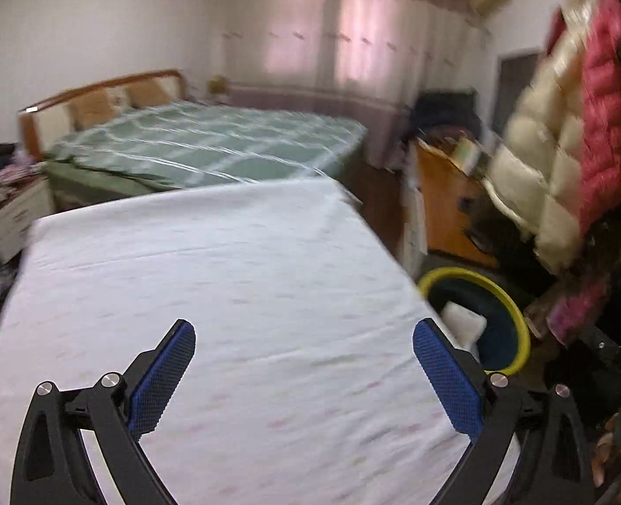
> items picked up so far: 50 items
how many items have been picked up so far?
50 items
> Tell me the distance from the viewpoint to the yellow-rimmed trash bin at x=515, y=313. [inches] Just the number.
15.6
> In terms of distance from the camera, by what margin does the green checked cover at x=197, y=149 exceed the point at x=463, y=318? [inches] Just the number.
31.9
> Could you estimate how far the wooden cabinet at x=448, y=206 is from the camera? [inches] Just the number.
40.6
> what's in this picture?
a bedroom with a large bed at the back, a white-sheeted surface up front, and two gripper fingers reaching in from the bottom.
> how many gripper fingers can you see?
there are two gripper fingers.
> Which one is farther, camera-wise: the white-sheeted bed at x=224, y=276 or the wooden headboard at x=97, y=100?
wooden headboard
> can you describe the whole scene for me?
it's a slightly blurry view of a lived-in bedroom, with a plain white sheet filling the foreground and a bed against the back wall near a curtained window. on the right there's a wooden desk, a bin and some puffy jackets hanging up. a gripper with blue pads pokes in from the bottom edge.
